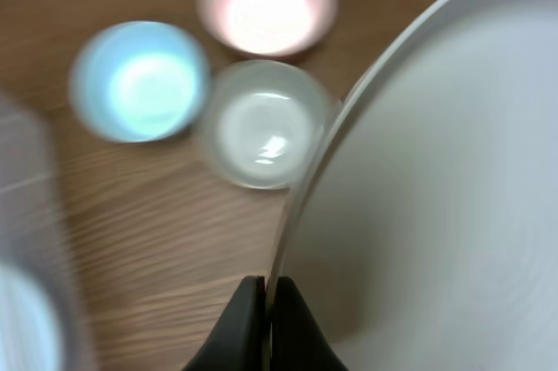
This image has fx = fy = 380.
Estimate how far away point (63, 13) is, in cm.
41.6
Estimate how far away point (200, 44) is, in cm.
40.2
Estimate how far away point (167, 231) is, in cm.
37.1
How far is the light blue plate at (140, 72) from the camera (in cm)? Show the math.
Real size: about 11.8 cm
Opposite edges: (139, 22), (139, 141)
Size in the image = 141 - 22 = 119 px
Depth = focal length * real size / size in the image = 380 * 11.8 / 119 = 37.7 cm
